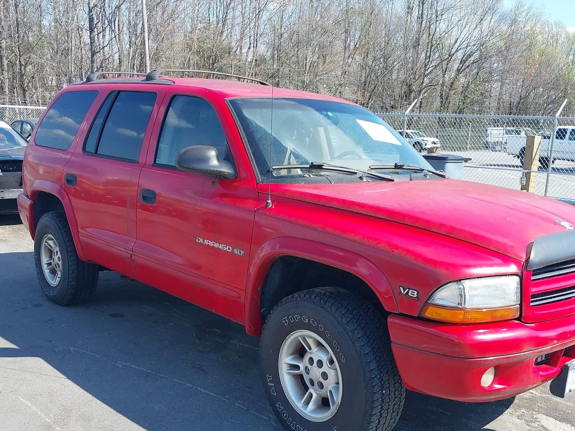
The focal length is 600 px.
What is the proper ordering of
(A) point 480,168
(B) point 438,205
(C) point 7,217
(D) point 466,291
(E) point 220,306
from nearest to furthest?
(D) point 466,291
(B) point 438,205
(E) point 220,306
(C) point 7,217
(A) point 480,168

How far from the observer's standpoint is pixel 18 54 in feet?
104

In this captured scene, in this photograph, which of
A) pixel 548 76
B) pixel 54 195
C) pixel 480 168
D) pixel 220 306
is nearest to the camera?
pixel 220 306

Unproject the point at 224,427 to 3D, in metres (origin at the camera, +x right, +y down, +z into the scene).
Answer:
(-0.36, 1.21, 3.39)

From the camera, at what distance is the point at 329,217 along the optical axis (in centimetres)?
312

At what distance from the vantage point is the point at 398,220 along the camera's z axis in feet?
9.62

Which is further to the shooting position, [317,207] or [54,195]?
[54,195]

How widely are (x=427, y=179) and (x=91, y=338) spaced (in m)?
2.83

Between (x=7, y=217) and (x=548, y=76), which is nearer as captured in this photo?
(x=7, y=217)

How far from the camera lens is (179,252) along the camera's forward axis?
13.1 ft

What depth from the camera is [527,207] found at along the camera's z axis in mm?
3303

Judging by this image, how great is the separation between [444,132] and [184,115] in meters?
10.1

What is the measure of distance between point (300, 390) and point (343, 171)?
1333 mm

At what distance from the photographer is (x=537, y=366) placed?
2867mm

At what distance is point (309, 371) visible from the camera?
3202mm

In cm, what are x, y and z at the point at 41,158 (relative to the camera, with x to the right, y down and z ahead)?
(-219, -50, 549)

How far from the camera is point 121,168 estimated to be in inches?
177

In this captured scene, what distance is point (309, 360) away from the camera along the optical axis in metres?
3.18

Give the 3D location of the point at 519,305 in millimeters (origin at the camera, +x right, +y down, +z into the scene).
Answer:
(1065, 413, 2700)

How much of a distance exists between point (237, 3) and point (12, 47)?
39.9 feet

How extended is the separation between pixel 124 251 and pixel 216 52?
3163 cm

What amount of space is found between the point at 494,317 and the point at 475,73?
4323 cm

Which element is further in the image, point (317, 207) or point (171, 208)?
point (171, 208)
